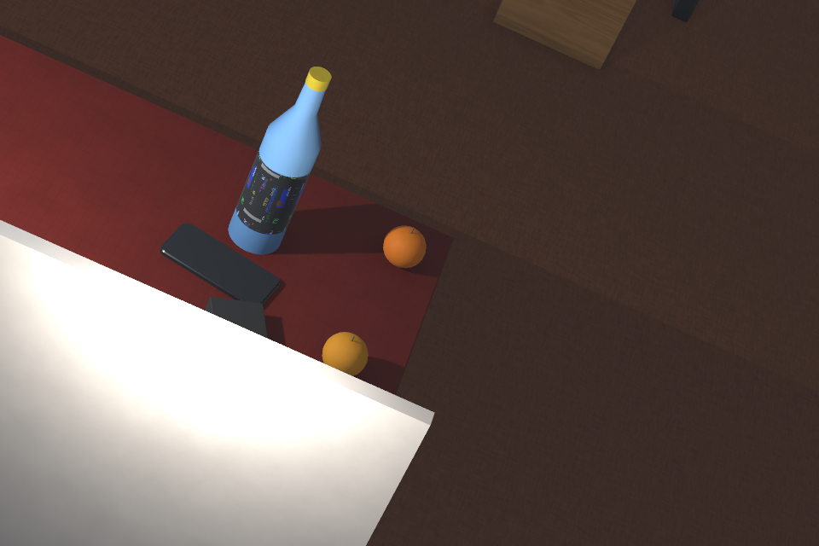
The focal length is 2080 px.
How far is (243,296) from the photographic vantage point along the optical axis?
2.795 m

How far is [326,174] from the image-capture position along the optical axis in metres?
4.200

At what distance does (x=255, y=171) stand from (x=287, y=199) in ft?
0.184

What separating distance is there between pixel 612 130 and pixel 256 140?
34.72 inches

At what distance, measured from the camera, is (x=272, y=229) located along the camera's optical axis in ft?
9.330

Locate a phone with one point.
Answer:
(219, 264)

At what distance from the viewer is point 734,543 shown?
12.672 ft

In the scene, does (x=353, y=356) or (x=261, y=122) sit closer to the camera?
(x=353, y=356)

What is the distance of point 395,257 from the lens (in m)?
2.923

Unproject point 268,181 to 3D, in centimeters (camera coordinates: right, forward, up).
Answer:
(-18.9, 278.7, 12.3)

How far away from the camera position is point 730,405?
412.9cm

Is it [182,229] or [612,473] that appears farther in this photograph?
[612,473]

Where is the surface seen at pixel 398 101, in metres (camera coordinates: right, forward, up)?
(-0.023, 4.450, 0.367)

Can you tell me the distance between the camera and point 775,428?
412.6cm

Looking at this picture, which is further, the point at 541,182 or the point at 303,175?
the point at 541,182

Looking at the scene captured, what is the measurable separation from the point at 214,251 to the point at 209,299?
105 millimetres

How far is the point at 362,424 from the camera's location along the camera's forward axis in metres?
2.193

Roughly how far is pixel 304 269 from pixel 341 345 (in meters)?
0.195
